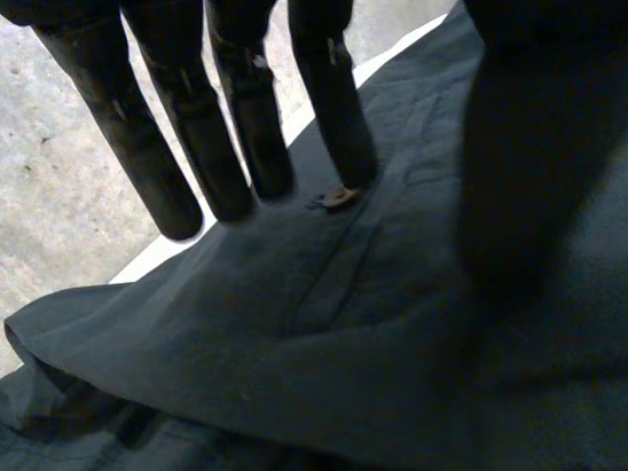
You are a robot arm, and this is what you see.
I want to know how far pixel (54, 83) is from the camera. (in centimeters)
Around 52.7 cm.
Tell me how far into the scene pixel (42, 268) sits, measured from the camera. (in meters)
Around 0.486 m.
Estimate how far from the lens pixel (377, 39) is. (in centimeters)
Around 105.9 cm.
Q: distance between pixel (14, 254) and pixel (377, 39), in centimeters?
Around 88.9 cm.
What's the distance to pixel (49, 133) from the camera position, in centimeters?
Around 51.5 cm.
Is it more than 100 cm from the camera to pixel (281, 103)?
Nope.
